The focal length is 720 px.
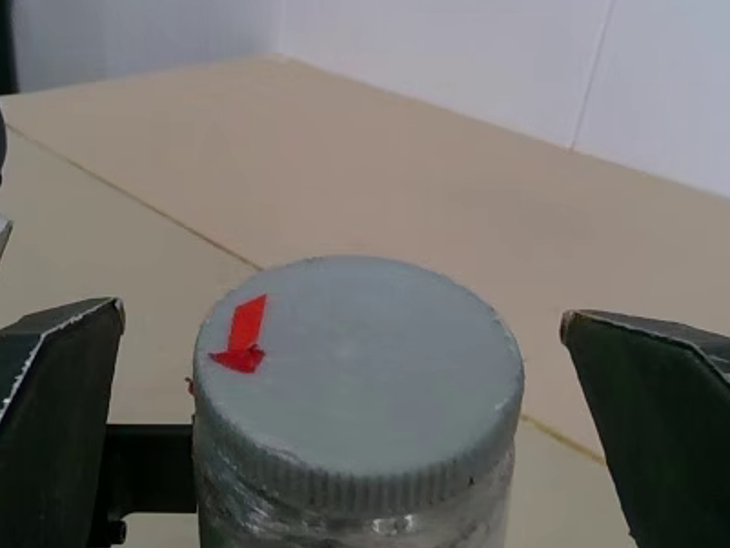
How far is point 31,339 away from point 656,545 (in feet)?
0.24

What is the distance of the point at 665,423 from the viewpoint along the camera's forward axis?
0.08m

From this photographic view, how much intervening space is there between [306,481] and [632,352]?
4.3 centimetres

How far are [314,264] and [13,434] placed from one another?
0.157ft

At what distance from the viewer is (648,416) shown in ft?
0.28

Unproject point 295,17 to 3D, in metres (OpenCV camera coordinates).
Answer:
(-0.088, -0.325, 0.889)

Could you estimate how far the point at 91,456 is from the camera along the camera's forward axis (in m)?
0.09

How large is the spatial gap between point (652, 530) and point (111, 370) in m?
0.07

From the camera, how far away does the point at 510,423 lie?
0.09 m

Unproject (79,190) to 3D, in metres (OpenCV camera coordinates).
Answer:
(-0.198, -0.059, 0.479)

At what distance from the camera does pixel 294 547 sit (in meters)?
0.08

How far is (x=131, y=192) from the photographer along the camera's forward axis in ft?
1.60

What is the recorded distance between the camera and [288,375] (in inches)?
3.22

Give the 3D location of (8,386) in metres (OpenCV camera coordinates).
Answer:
(-0.034, 0.011, 0.065)

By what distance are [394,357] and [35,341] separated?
0.133 ft

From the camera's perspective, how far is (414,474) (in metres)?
0.07

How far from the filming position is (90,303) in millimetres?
94
